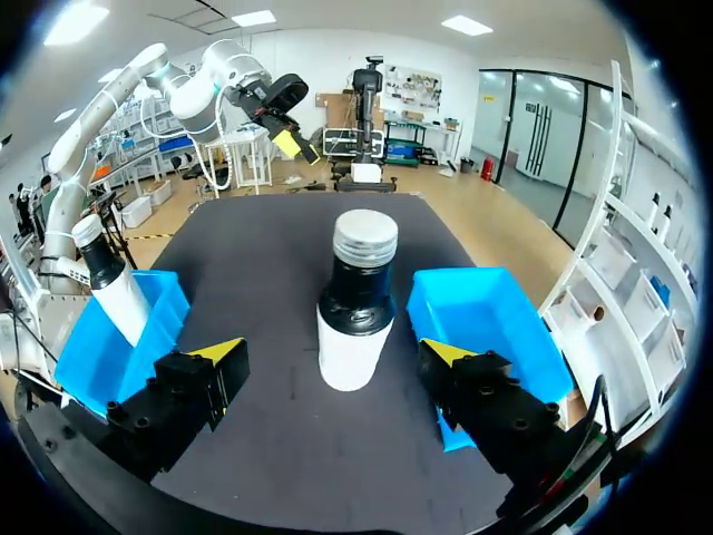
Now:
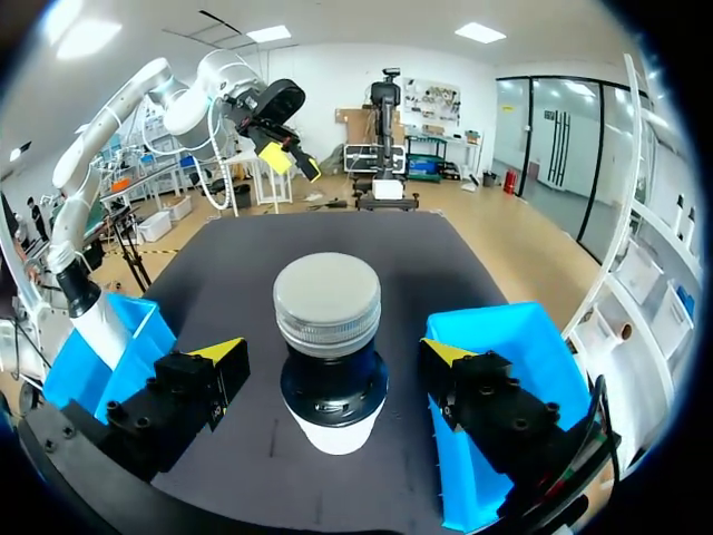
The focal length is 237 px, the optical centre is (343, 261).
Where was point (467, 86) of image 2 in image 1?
[449, 75]
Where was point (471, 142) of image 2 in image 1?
[450, 129]
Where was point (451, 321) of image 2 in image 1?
[430, 280]
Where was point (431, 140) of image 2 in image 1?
[410, 126]
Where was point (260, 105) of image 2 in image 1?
[269, 96]
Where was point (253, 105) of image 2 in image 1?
[262, 95]
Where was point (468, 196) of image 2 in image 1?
[445, 181]
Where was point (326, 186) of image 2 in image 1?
[305, 169]
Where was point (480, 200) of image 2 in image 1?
[458, 185]
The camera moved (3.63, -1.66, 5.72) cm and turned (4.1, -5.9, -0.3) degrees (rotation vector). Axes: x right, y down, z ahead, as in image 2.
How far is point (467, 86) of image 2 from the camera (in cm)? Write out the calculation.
In image 1: (449, 75)
Lens distortion: too large to triangulate
Depth by eye ≈ 308.6 cm
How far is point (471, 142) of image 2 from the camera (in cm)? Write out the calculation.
In image 1: (450, 129)
Lens distortion: too large to triangulate
Depth by eye ≈ 359.0 cm
